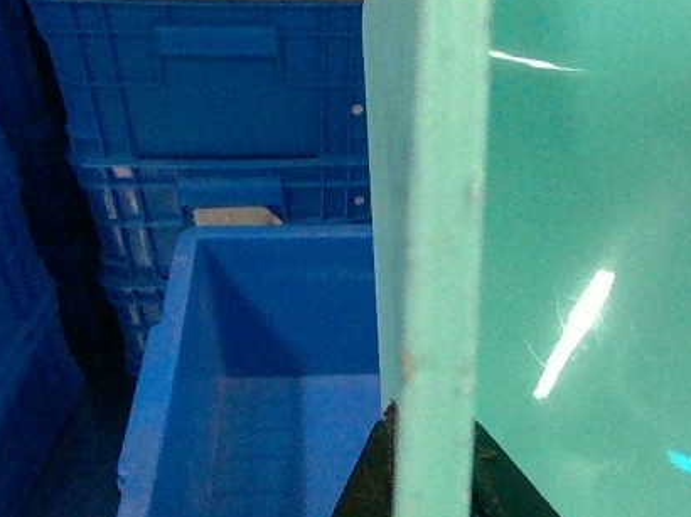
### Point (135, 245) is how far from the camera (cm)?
73.9 cm

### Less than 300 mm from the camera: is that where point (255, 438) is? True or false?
false

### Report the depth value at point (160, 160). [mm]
681 mm

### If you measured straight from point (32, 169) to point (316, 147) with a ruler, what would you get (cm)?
29.3 cm

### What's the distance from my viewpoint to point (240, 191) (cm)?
69.2 cm

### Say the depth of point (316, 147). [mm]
688 mm

